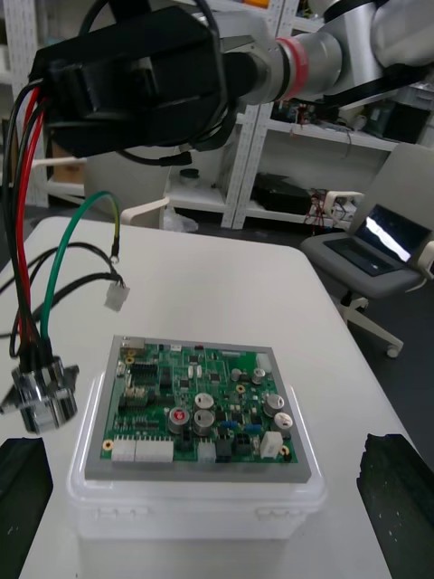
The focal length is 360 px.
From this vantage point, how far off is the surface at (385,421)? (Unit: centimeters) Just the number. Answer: 56.3
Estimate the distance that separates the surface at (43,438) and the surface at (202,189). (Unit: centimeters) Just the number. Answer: 259.6
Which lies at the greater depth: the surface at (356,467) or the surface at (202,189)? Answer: surface at (202,189)
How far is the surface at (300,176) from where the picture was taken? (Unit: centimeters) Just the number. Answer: 282.5
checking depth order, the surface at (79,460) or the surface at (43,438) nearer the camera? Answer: surface at (79,460)
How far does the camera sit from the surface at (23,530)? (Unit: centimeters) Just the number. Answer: 8.8
